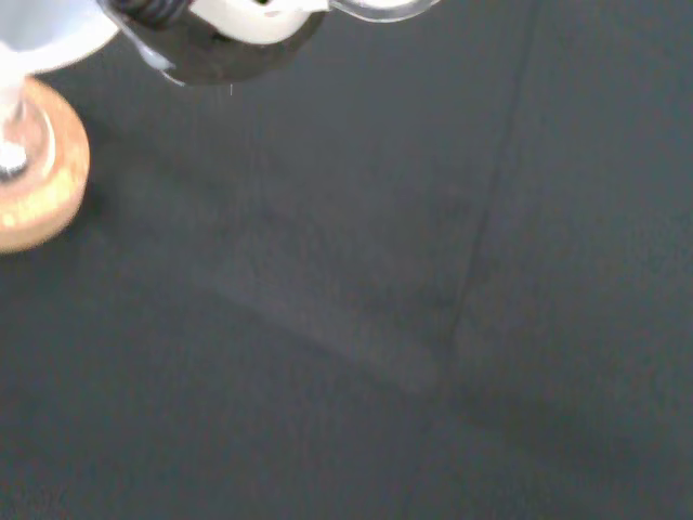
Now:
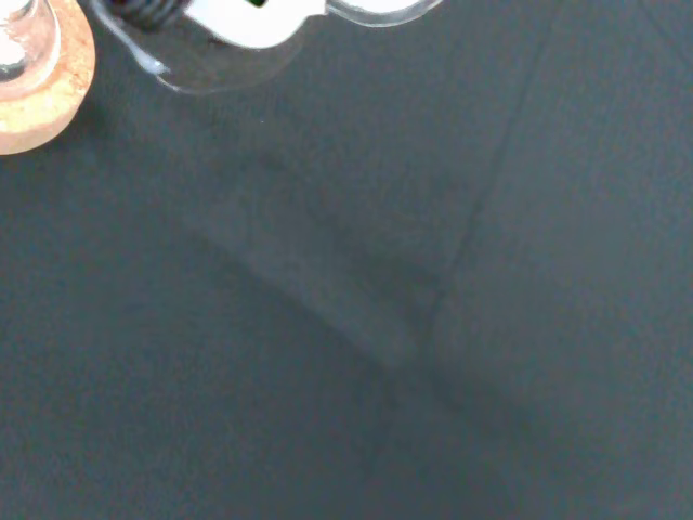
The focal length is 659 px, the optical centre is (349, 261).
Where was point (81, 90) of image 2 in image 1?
[79, 178]
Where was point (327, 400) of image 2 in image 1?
[356, 434]
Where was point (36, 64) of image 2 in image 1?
[36, 162]
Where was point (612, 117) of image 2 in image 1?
[608, 117]
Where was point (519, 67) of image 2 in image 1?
[503, 86]
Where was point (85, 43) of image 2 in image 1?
[77, 137]
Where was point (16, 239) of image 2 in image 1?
[40, 322]
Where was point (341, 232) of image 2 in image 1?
[347, 269]
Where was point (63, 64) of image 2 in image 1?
[60, 158]
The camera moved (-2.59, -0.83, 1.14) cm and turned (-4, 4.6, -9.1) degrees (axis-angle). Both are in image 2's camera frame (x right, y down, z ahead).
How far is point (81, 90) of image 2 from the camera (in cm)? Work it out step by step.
Same point in image 1: (79, 178)
Lens distortion: small
Corrected for the turn = (79, 178) rotated by (4, -4.6, 9.1) degrees = (32, 79)
Shift in x = 32 - 81 = -49 px
Pixels from centre = 32 - 349 = -317 px
Depth = (focal length * move right - pixels from centre * move ahead) / shift = (659 * (-2.59) - (-317) * 1.14) / (-49) = (-1706.81 - (-361.38)) / (-49) = -1345.43 / (-49) = 27.5 cm
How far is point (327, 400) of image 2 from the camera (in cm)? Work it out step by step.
Same point in image 1: (356, 434)
Lens distortion: small
Corrected for the turn = (356, 434) rotated by (4, -4.6, 9.1) degrees = (280, 381)
Shift in x = 280 - 327 = -47 px
Pixels from centre = 280 - 349 = -69 px
Depth = (focal length * move right - pixels from centre * move ahead) / shift = (659 * (-2.59) - (-69) * 1.14) / (-47) = (-1706.81 - (-78.66)) / (-47) = -1628.15 / (-47) = 34.6 cm
